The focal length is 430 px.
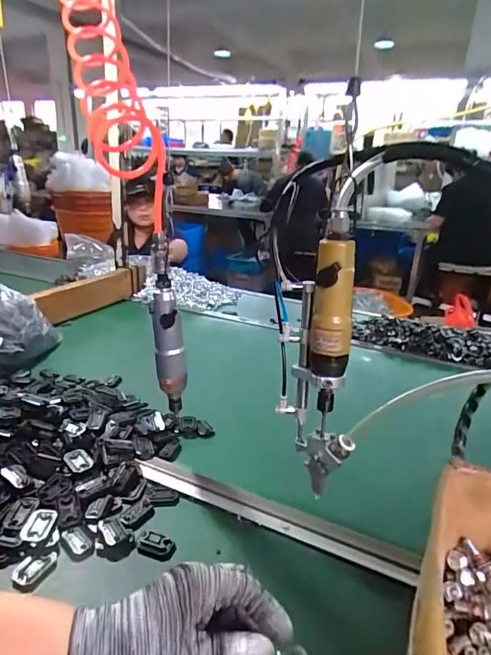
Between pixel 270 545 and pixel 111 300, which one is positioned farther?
pixel 111 300

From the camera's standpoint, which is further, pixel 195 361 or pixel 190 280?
pixel 190 280

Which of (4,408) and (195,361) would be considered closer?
(4,408)

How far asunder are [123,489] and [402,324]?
2.698ft

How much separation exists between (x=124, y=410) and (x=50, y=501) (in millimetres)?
202

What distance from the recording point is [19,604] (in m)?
0.290

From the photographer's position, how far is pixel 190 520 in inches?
20.75

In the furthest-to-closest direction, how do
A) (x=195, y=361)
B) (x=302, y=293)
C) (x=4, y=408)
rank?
(x=195, y=361)
(x=4, y=408)
(x=302, y=293)

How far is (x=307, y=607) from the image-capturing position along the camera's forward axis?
1.430 feet

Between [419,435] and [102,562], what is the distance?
67.0cm

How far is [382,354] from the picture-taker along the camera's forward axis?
1012 millimetres

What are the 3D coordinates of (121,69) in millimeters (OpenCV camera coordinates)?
(-184, -382, 623)

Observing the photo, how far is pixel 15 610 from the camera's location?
28.5cm

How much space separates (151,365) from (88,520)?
2.133ft

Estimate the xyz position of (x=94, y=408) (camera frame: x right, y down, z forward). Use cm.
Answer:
(-24.6, 13.0, 69.3)

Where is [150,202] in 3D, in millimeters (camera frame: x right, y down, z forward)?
(-427, -560, 1897)

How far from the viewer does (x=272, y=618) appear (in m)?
0.312

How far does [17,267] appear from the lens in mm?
1674

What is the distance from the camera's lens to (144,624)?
0.280m

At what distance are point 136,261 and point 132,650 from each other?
138.0 centimetres

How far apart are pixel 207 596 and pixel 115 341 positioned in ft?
2.984

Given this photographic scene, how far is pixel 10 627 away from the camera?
276 mm

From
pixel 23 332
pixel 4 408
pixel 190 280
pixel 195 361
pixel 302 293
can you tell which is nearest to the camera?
pixel 302 293
